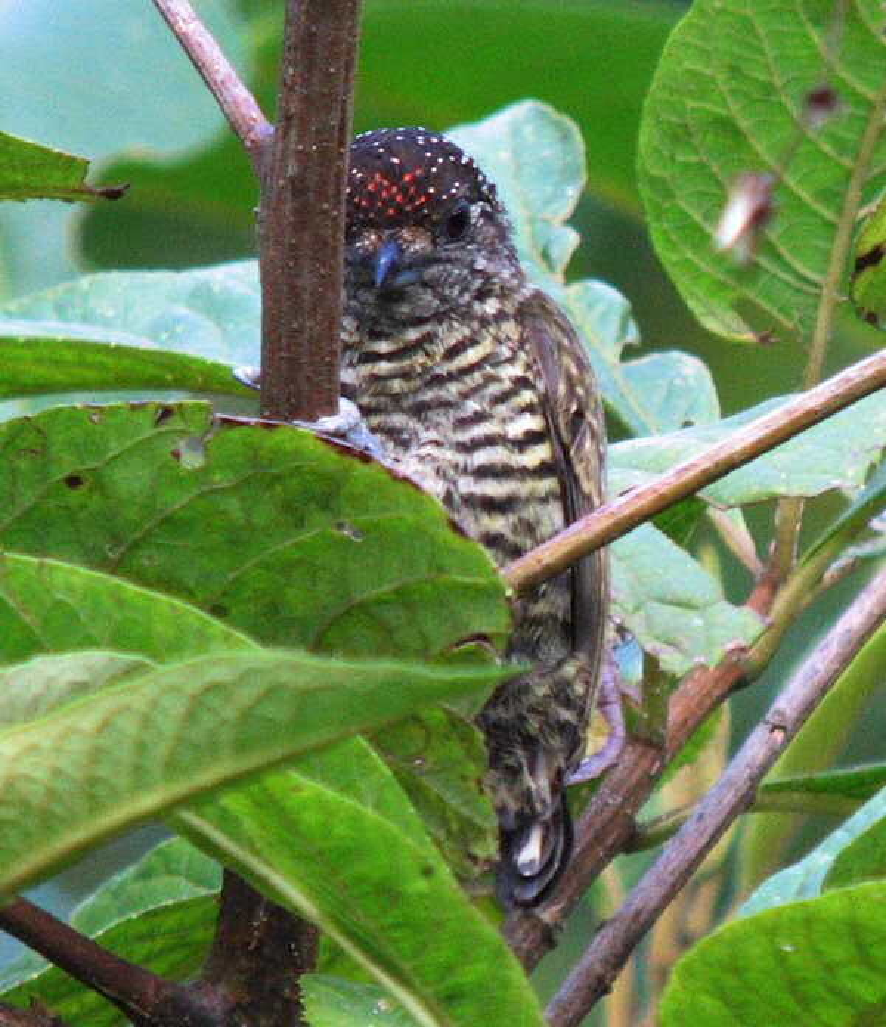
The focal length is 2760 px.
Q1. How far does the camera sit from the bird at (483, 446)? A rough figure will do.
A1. The camera is 32 cm from the bird at (483, 446).

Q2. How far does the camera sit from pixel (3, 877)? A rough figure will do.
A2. The camera is 19 cm from pixel (3, 877).

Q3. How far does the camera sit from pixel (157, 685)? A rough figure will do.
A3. The camera is 18 cm from pixel (157, 685).

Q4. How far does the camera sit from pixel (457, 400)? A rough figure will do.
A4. The camera is 33 cm from pixel (457, 400).

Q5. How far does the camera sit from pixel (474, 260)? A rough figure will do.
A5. The camera is 35 cm from pixel (474, 260).

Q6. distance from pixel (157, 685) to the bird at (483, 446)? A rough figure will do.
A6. Estimated: 14 cm.

